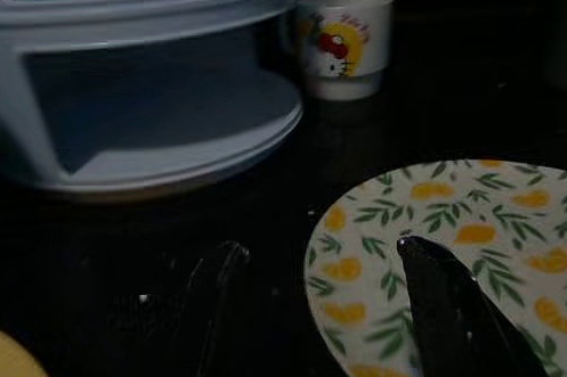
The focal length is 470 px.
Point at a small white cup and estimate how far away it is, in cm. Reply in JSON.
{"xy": [341, 27], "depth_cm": 37.8}
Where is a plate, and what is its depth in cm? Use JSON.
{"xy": [557, 244], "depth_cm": 23.4}
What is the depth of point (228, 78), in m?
0.427
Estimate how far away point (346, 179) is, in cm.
30.4
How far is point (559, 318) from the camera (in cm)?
19.4
